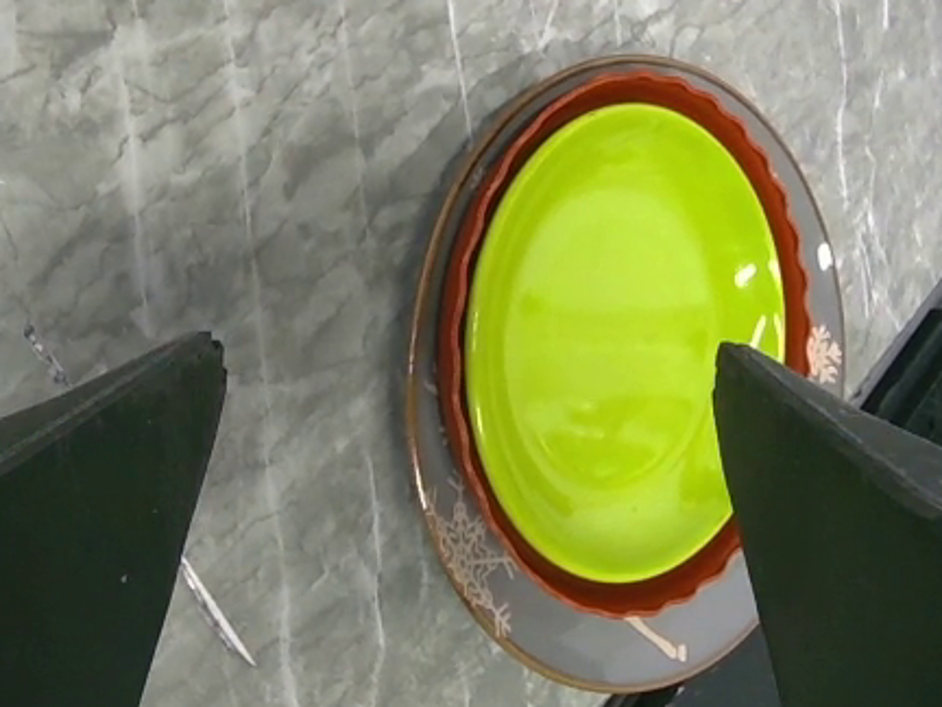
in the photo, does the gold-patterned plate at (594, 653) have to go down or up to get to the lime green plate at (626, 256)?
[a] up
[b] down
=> a
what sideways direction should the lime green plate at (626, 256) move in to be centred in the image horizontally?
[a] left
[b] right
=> a
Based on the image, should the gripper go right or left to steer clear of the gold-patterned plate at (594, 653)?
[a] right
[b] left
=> b
